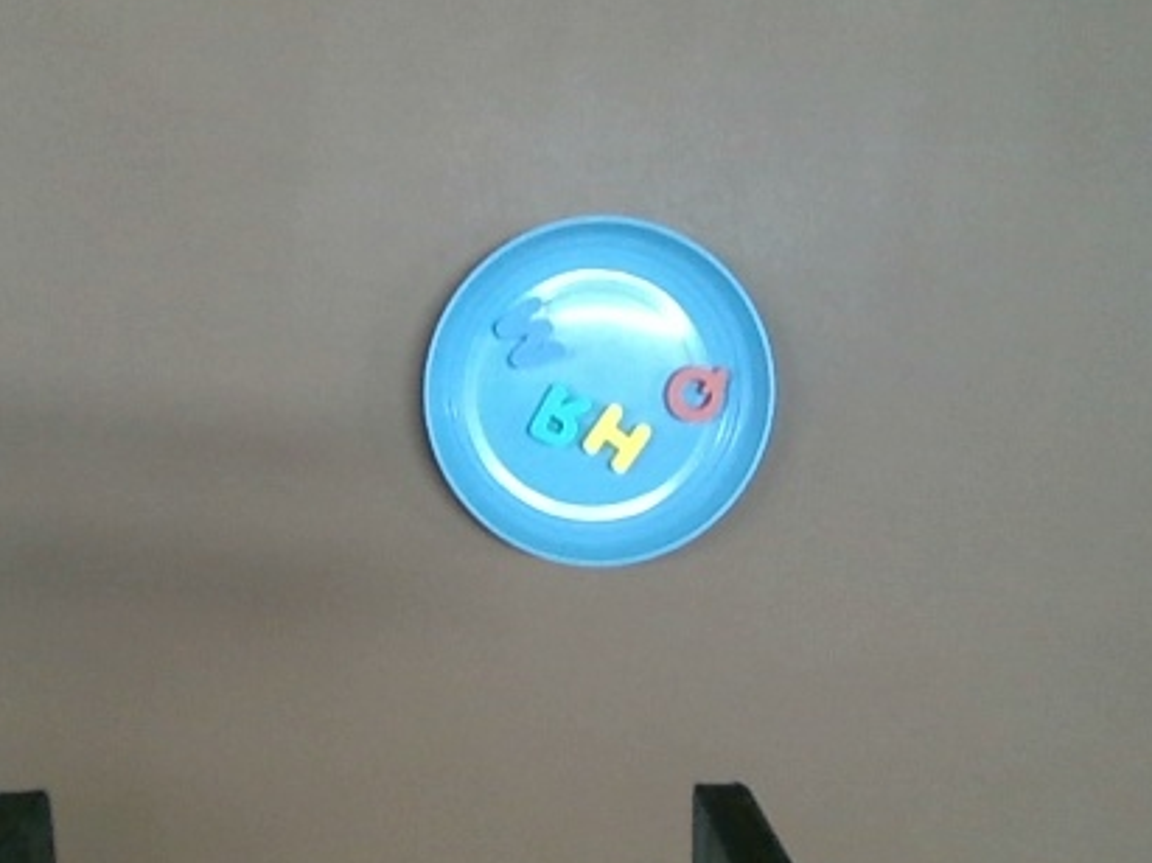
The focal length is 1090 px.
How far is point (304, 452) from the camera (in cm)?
63.9
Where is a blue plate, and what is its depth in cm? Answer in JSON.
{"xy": [668, 292], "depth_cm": 62.5}
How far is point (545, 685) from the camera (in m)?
0.655
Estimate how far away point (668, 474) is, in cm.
63.6
